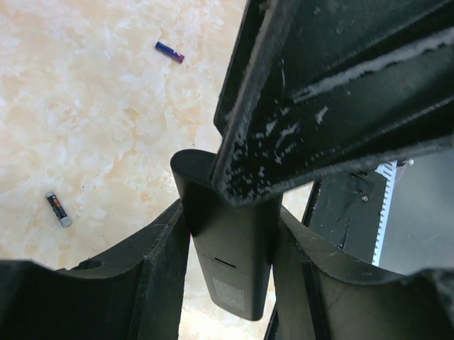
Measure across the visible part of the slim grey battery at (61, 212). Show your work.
True span: about 4.4 cm
Opposite edges: (49, 192), (69, 226)
Span in pixels = sqrt((69 - 49)^2 + (226 - 192)^2) = 39 px
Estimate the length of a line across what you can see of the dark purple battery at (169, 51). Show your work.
True span: about 4.4 cm
Opposite edges: (156, 43), (182, 60)
Span in pixels = sqrt((182 - 156)^2 + (60 - 43)^2) = 31 px
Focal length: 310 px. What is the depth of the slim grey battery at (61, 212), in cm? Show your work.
Depth = focal length * true span / span in pixels = 310 * 4.4 / 39 = 35.0 cm
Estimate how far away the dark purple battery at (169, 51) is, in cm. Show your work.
Depth = focal length * true span / span in pixels = 310 * 4.4 / 31 = 44.0 cm
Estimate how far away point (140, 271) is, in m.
0.070
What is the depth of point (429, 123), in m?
0.068
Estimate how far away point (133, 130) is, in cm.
39.6
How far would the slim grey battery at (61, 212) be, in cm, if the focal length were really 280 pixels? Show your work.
Depth = focal length * true span / span in pixels = 280 * 4.4 / 39 = 31.6 cm
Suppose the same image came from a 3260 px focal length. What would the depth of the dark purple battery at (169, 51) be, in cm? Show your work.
Depth = focal length * true span / span in pixels = 3260 * 4.4 / 31 = 462.7 cm
